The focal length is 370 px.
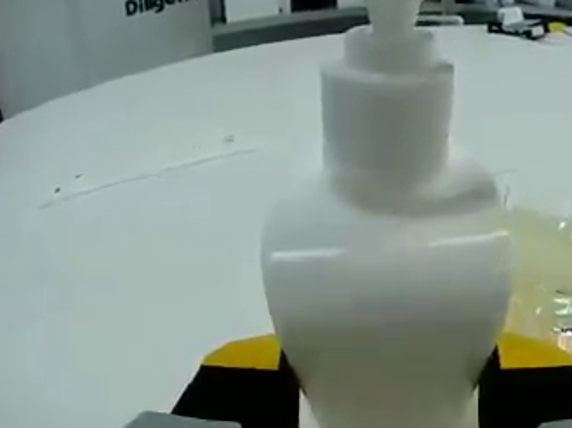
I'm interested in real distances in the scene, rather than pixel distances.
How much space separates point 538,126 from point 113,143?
0.572m

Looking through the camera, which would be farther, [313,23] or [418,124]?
[313,23]

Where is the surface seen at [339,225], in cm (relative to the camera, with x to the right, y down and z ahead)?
(1.1, 0.2, 7.8)

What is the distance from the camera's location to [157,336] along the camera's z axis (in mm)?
216

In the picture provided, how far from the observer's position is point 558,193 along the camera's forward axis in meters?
0.252

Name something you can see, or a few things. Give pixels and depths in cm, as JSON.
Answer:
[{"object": "white pump bottle", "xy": [385, 280], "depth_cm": 7.3}, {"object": "white tabletop", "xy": [86, 263], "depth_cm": 28.4}]

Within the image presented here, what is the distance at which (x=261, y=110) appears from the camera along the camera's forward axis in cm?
49.8

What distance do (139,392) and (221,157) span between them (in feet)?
0.880

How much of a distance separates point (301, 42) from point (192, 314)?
2.747 ft

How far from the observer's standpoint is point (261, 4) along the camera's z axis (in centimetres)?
188.0

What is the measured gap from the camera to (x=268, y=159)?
1.237ft

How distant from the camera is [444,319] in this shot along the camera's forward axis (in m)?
0.074

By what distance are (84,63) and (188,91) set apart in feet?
7.046

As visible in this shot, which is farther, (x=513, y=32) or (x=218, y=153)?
(x=513, y=32)

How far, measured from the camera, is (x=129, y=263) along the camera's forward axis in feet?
0.907

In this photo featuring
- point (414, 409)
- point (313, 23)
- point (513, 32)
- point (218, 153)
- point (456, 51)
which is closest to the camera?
point (414, 409)

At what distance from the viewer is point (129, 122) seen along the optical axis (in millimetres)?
556

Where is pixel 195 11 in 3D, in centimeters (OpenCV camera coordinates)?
(-69.6, -131.4, 218.6)
